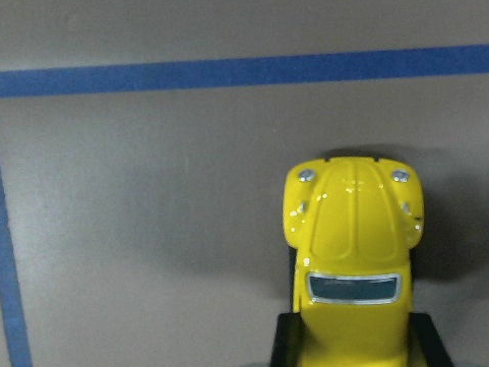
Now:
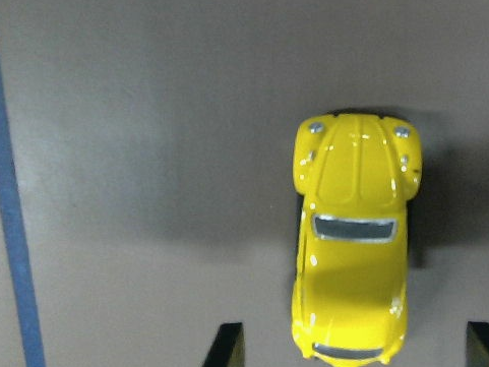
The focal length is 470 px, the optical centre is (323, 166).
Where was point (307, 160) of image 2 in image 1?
moved
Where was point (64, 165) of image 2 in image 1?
[82, 360]
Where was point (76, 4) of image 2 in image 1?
[91, 210]
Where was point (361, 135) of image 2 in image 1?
moved
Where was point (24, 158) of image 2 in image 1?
[43, 354]
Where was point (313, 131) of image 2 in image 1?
moved
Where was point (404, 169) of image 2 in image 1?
moved
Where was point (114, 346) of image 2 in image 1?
out of view
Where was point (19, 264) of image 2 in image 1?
out of view
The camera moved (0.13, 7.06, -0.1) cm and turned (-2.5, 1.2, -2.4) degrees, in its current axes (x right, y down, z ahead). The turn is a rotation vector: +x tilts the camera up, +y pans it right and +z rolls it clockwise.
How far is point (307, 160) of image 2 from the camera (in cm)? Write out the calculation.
Same point in image 1: it moved, so can't triangulate
Depth ≈ 17.5 cm
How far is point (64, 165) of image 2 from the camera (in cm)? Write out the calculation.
Same point in image 1: (82, 360)
Lens distortion: small
Corrected for the turn = (82, 360) rotated by (2.5, -1.2, 2.4) degrees = (66, 328)
Parallax in y = 328 - 165 = 163 px
Pixels from centre = 328 - 166 = 162 px
Depth = (focal length · move down - pixels from centre · move ahead) / parallax = (470 · 7.06 - 162 · (-0.1)) / 163 = (3318.2 - (-16.2)) / 163 = 3334.4 / 163 = 20.5 cm
